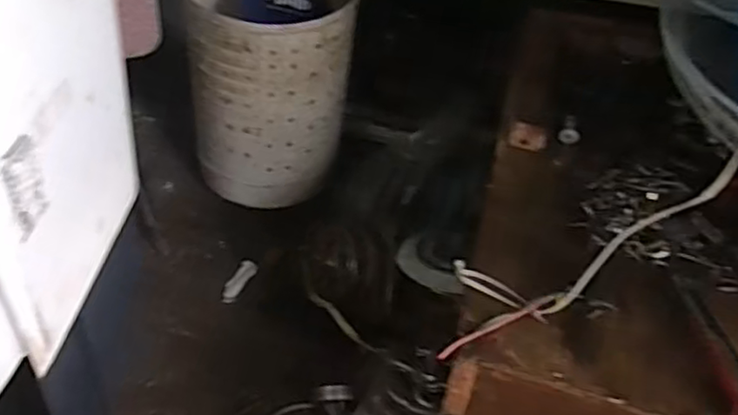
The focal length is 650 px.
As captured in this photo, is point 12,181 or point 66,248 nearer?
point 12,181

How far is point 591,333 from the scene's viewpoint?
60.2cm

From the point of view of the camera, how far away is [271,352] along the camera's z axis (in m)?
0.947

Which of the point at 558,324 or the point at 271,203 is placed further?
the point at 271,203

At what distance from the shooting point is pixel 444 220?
3.092 ft

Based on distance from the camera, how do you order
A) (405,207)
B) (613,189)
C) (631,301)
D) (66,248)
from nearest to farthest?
(66,248), (631,301), (613,189), (405,207)

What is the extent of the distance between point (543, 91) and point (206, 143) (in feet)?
1.660

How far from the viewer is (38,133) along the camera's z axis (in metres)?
0.404

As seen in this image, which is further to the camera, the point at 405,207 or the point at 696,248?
the point at 405,207

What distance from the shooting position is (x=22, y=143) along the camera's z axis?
0.384 metres

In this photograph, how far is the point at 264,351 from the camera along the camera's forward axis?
3.095ft

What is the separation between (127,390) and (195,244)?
27.1cm

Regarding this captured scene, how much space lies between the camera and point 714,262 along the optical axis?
26.66 inches

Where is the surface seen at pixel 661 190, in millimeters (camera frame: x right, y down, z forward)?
(277, -17, 685)

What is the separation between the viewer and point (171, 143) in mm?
1266

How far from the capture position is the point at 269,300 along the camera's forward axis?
3.257ft

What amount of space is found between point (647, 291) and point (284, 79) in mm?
515

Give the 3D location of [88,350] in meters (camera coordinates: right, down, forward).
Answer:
(-0.254, 0.130, 0.558)

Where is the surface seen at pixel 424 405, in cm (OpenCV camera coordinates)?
(6.0, 23.2, 79.0)

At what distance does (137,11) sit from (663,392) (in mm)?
704

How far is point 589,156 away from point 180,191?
664 mm

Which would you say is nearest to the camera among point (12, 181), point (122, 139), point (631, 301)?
point (12, 181)

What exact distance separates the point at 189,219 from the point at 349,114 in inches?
15.57
